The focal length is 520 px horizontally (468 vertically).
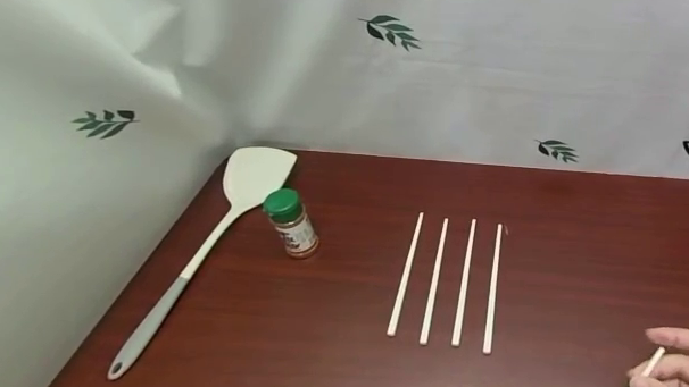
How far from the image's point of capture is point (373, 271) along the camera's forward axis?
631 mm

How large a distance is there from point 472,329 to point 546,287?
96 millimetres

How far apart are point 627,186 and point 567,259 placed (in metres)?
0.18

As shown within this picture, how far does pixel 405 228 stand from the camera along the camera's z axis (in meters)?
0.67

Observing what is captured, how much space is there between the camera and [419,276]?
0.61 m

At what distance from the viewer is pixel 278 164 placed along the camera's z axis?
0.75 metres

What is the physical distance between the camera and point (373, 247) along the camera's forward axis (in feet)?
2.15

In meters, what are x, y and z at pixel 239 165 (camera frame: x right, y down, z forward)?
(-0.132, -0.044, 0.759)

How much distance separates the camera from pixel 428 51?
559 mm

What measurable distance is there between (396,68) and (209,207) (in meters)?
0.32

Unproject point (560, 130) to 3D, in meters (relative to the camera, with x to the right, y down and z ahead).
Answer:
(0.263, -0.082, 0.610)

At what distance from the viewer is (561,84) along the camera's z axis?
546 mm

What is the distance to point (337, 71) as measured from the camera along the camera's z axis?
62.4 cm

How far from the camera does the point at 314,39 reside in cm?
59.3

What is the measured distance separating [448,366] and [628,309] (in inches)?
7.78

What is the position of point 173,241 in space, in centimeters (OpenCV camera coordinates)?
(-19.5, 5.8, 72.6)
